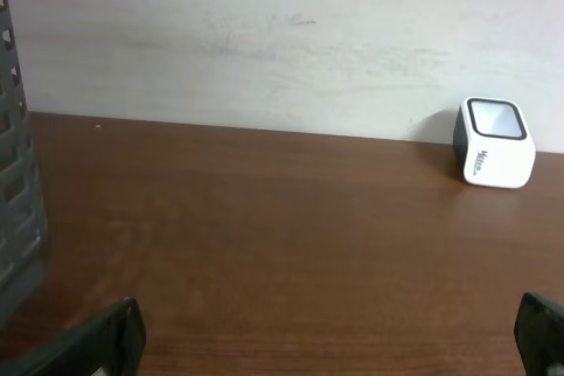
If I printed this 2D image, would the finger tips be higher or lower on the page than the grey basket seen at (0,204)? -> Lower.
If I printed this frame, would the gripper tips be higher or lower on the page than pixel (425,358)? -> Higher.
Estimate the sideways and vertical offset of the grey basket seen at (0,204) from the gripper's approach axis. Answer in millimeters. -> Left 218 millimeters, down 50 millimeters.
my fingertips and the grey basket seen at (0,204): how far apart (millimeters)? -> Approximately 265 millimeters.
